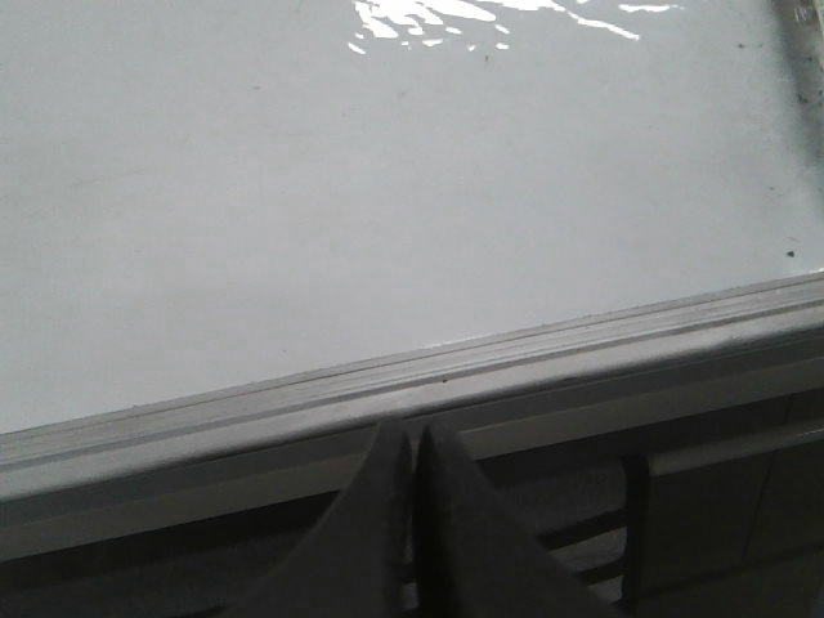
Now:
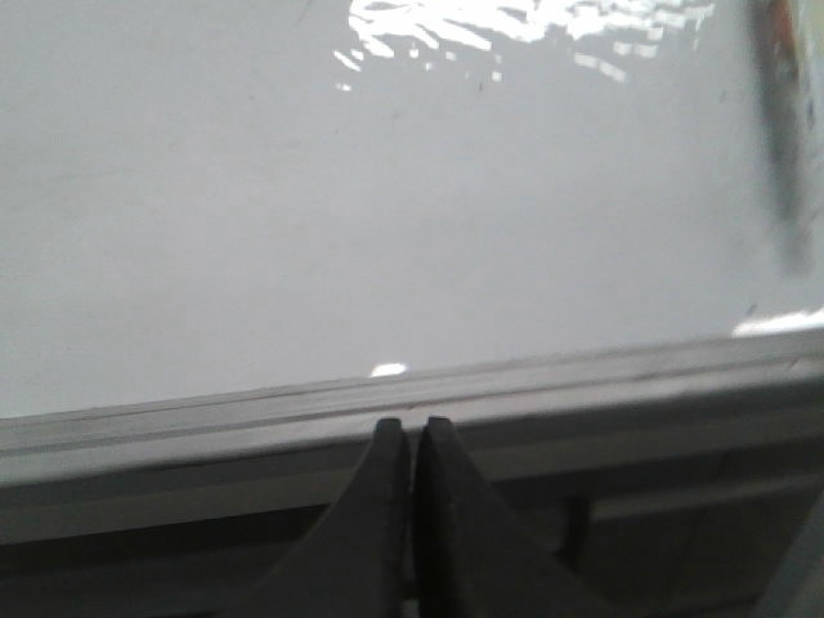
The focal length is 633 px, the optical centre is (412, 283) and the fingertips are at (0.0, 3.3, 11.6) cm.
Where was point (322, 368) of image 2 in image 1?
[353, 349]
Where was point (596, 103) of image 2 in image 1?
[608, 64]
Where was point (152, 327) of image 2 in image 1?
[181, 323]
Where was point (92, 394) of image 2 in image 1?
[133, 393]
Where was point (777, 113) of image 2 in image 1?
[798, 61]
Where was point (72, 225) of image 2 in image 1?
[92, 230]
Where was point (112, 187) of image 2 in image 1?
[126, 188]
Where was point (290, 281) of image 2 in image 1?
[311, 266]
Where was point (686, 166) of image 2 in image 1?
[707, 118]
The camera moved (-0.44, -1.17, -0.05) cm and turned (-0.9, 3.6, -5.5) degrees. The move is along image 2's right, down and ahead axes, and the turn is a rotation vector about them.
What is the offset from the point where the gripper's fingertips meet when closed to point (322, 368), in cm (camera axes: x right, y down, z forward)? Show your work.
Same point in image 1: (353, 349)
Lens distortion: small
With the camera's turn undone = (353, 349) rotated by (0.9, -3.6, 5.5) degrees = (307, 332)
Parallax in y = 332 - 368 = -36 px
Pixels from centre = 332 - 283 = 49 px
Depth = (focal length * move down - pixels from centre * move ahead) / parallax = (633 * (-1.17) - 49 * (-0.05)) / (-36) = (-740.61 - (-2.45)) / (-36) = -738.16 / (-36) = 20.5 cm
Right of the camera = (x - centre x) * depth / focal length = (322 - 412) * 20.5 / 633 = -2.9 cm
Down from the camera = (y - centre y) * depth / focal length = (368 - 283) * 20.5 / 633 = 2.8 cm
From the fingertips = (right, down, depth) - fingertips = (-2.9, 2.8, 20.5) - (0.0, 3.3, 11.6) = (-2.9, -0.5, 8.9) cm
Between the fingers? no
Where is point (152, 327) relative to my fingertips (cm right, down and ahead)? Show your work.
Same point in image 1: (181, 323)
Lens distortion: small
With the camera's turn undone = (181, 323) rotated by (0.9, -3.6, 5.5) degrees = (133, 289)
Parallax in y = 289 - 327 = -38 px
Pixels from centre = 289 - 283 = 6 px
Depth = (focal length * move down - pixels from centre * move ahead) / parallax = (633 * (-1.17) - 6 * (-0.05)) / (-38) = (-740.61 - (-0.3)) / (-38) = -740.31 / (-38) = 19.5 cm
Right of the camera = (x - centre x) * depth / focal length = (152 - 412) * 19.5 / 633 = -8.0 cm
Down from the camera = (y - centre y) * depth / focal length = (327 - 283) * 19.5 / 633 = 1.4 cm
From the fingertips = (right, down, depth) - fingertips = (-8.0, 1.4, 19.5) - (0.0, 3.3, 11.6) = (-8.0, -1.9, 7.9) cm
Between the fingers? no
